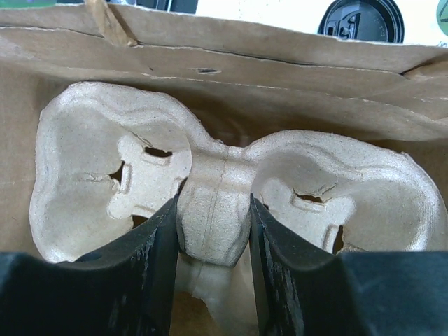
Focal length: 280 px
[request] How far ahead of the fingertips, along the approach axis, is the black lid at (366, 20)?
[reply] approx. 24.4 cm
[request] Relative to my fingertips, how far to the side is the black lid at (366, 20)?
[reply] right by 16.7 cm
